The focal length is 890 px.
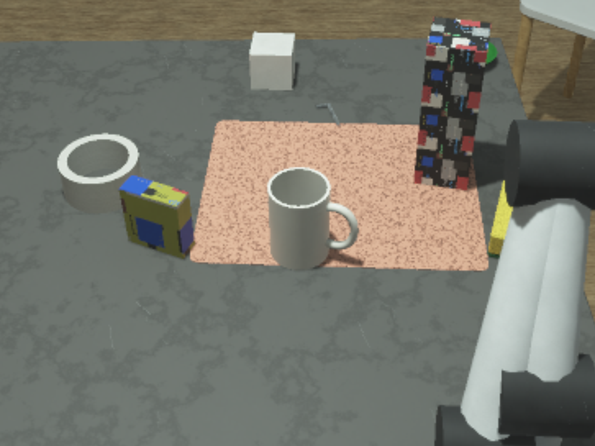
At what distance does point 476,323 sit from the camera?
0.963 meters

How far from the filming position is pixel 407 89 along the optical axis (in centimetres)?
129.0

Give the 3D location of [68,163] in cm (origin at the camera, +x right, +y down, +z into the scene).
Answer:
(-28.4, -7.4, 110.6)

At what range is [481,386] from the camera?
0.719 metres

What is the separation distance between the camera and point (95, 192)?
1077 mm

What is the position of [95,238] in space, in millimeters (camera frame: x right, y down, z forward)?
(-240, 18, 1067)

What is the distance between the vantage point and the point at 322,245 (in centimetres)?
101.3

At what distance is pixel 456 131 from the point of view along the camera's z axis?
1066 mm

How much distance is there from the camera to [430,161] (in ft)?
3.624

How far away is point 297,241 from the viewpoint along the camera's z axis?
0.994m
